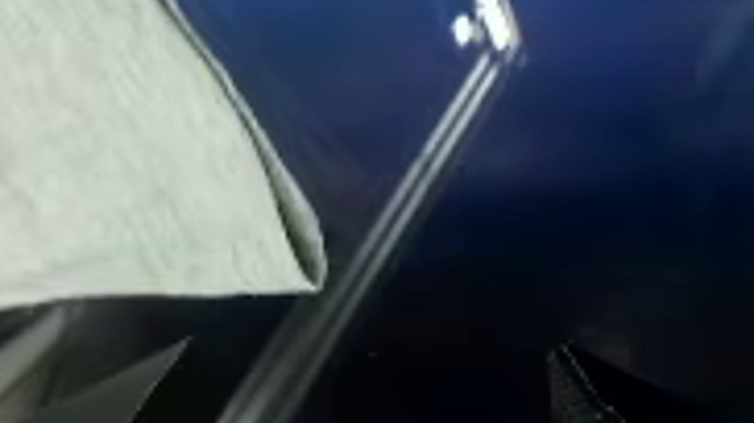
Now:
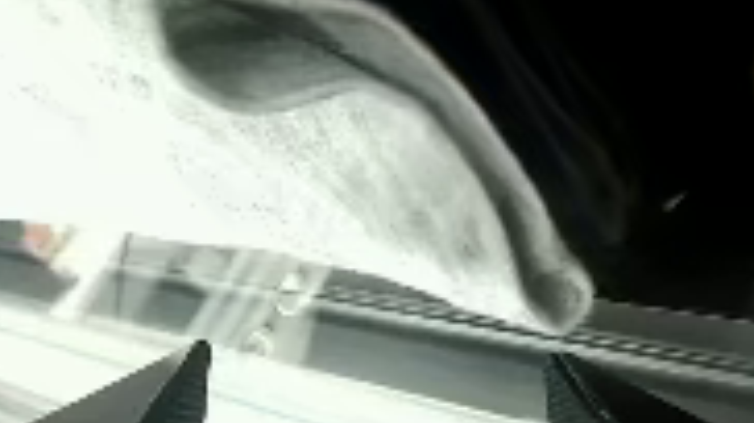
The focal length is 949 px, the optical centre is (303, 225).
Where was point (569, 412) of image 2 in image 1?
on the gripper
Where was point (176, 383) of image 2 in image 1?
on the gripper
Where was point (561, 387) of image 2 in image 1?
on the gripper
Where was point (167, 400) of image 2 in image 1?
on the gripper
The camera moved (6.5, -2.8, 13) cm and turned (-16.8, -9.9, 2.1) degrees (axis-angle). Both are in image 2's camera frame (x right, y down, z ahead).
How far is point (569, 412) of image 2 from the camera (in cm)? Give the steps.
Same point in image 1: it moves with the camera, so can't triangulate
Depth ≈ 15.3 cm
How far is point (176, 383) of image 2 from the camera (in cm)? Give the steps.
Same point in image 1: it moves with the camera, so can't triangulate
Depth ≈ 14.5 cm
